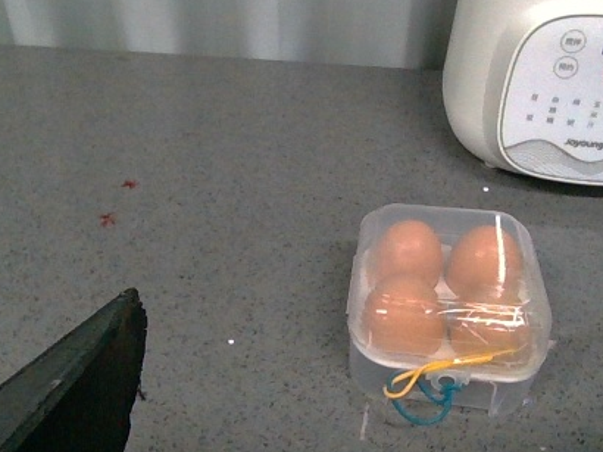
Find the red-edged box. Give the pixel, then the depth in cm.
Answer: No red-edged box visible.
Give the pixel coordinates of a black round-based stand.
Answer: No black round-based stand in this image.
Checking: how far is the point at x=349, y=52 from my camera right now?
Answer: Roughly 67.0 cm.
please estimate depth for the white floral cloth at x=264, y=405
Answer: Not in view.
